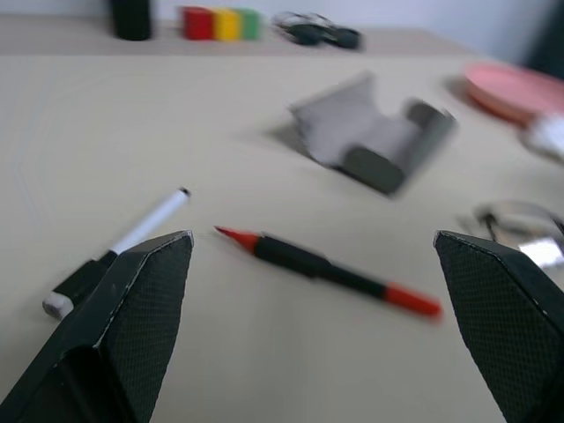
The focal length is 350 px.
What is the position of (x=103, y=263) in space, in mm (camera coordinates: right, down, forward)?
(-95, 27, 183)

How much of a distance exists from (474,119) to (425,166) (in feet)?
0.595

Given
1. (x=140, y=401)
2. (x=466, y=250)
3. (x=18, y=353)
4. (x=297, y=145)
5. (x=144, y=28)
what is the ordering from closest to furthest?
1. (x=140, y=401)
2. (x=466, y=250)
3. (x=18, y=353)
4. (x=297, y=145)
5. (x=144, y=28)

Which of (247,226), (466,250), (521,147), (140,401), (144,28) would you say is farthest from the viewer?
(144,28)

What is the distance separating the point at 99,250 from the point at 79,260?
1.1 centimetres

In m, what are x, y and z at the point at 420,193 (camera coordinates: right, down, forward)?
(0.118, -0.016, 0.297)

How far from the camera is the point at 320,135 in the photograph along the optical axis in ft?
1.081

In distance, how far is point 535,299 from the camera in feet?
0.206

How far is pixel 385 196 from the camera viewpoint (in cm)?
28.5

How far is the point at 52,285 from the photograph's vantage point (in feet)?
0.578

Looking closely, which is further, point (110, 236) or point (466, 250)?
point (110, 236)

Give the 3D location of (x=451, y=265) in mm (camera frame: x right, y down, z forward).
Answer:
(46, 14, 94)

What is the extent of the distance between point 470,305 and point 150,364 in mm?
74

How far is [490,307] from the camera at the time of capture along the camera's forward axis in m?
0.075

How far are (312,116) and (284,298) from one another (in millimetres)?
184

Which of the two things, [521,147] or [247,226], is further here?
[521,147]

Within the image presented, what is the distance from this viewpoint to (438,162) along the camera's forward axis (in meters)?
0.347

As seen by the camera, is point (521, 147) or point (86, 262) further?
point (521, 147)

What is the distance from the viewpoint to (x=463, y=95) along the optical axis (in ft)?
1.698

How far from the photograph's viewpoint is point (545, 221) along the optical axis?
291 mm

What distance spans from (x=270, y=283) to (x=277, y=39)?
1.797 ft

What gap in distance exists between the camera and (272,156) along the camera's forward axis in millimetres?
305

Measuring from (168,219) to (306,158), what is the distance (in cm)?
13.9
